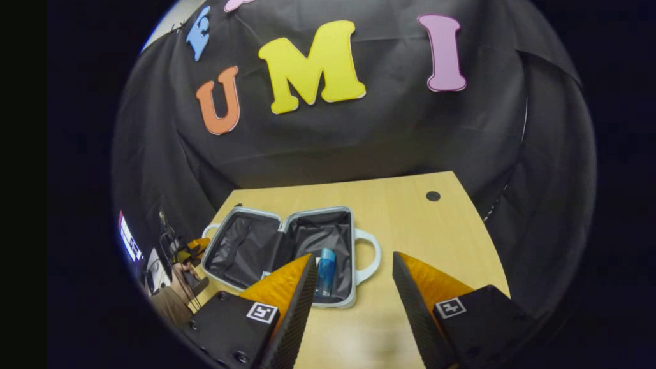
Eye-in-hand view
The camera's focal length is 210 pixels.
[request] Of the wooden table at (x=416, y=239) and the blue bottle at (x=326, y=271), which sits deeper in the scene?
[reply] The wooden table
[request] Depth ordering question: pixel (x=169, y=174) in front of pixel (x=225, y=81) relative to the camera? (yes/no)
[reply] No
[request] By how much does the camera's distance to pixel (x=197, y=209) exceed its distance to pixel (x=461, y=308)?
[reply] Around 0.952 m
